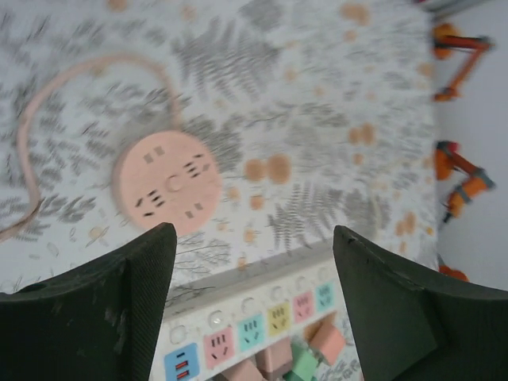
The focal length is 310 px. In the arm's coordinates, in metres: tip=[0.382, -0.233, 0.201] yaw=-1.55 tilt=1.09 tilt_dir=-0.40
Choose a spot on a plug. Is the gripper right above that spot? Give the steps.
Plug: at (274, 360)
Spot straight below the gripper: (143, 221)
Offset right in the picture ≈ 0.163 m
Offset up in the picture ≈ -0.170 m
Picture right, in the arm's axes = (cos(yaw), sin(yaw)) = (cos(-1.55), sin(-1.55)) = (0.021, -1.000)
Picture up, in the arm's axes = (-sin(yaw), cos(yaw)) = (1.000, 0.021)
Move = offset right * picture right + offset up * picture up = 0.163 * (0.021, -1.000) + (-0.170) * (1.000, 0.021) = (-0.167, -0.167) m
Target = tip + move = (0.382, -0.233) + (-0.167, -0.167) = (0.215, -0.400) m
Length of the move = sqrt((-0.167)^2 + (-0.167)^2) = 0.236 m
Lined up (within 0.02 m)? 0.236 >= 0.02, so no
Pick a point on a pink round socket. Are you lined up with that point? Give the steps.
Pink round socket: at (167, 178)
Spot straight below the gripper: (143, 221)
Offset right in the picture ≈ 0.021 m
Offset up in the picture ≈ 0.041 m
Picture right, in the arm's axes = (cos(yaw), sin(yaw)) = (cos(-1.55), sin(-1.55)) = (0.021, -1.000)
Picture up, in the arm's axes = (-sin(yaw), cos(yaw)) = (1.000, 0.021)
Move = offset right * picture right + offset up * picture up = 0.021 * (0.021, -1.000) + 0.041 * (1.000, 0.021) = (0.041, -0.020) m
Target = tip + move = (0.382, -0.233) + (0.041, -0.020) = (0.423, -0.253) m
Length of the move = sqrt(0.041^2 + (-0.020)^2) = 0.046 m
Lined up (within 0.02 m)? 0.046 >= 0.02, so no
